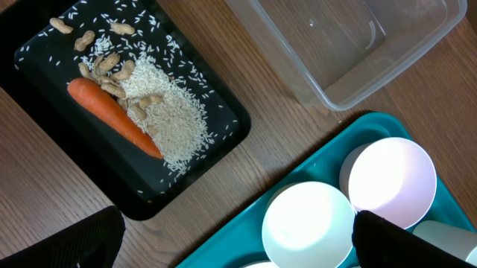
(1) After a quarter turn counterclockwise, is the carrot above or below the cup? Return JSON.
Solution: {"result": "below"}
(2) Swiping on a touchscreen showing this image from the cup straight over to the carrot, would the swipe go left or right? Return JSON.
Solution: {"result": "left"}
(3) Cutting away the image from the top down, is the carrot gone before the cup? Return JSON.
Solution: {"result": "yes"}
